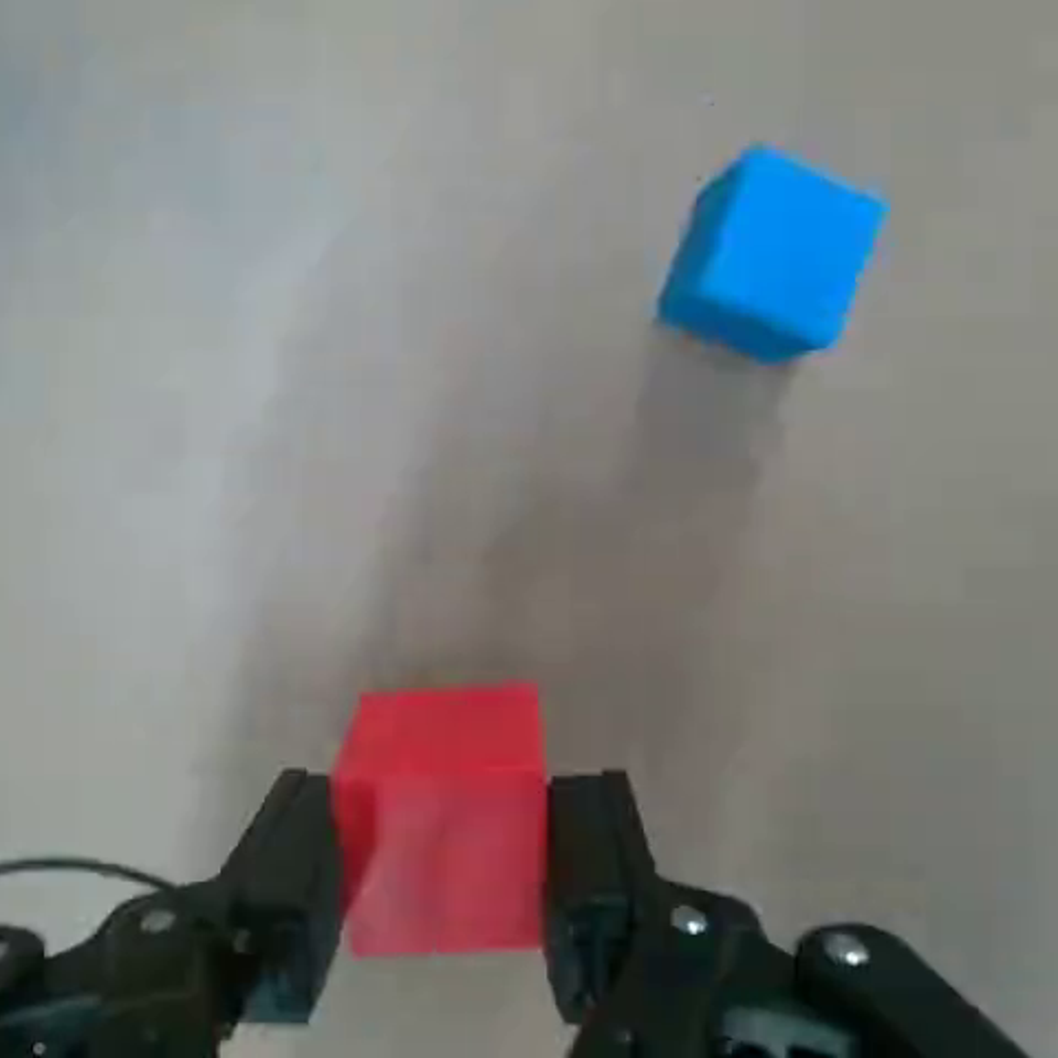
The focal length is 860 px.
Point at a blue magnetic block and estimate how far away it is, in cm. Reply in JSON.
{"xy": [770, 252], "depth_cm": 19.0}
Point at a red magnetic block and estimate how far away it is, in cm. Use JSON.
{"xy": [444, 851], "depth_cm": 13.2}
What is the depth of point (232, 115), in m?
0.206
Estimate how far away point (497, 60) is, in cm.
21.3
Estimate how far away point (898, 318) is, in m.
0.232
